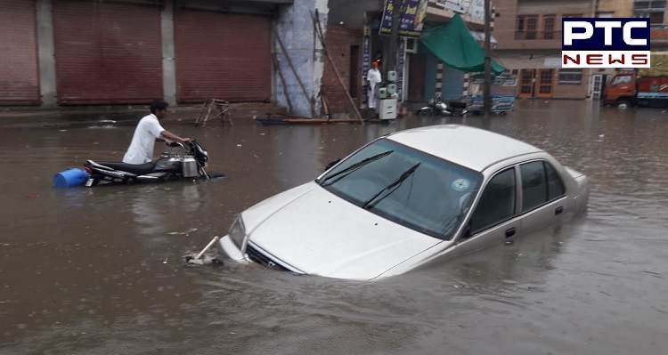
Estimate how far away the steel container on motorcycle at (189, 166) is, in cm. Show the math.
Edge pixels: (190, 155), (190, 177)
Actual span ≈ 32.5 cm
Apparent span = 177 − 155 = 22 px
Focal length ≈ 600 px
Depth = focal length × actual span ÷ apparent span = 600 × 32.5 ÷ 22 = 886.4 cm
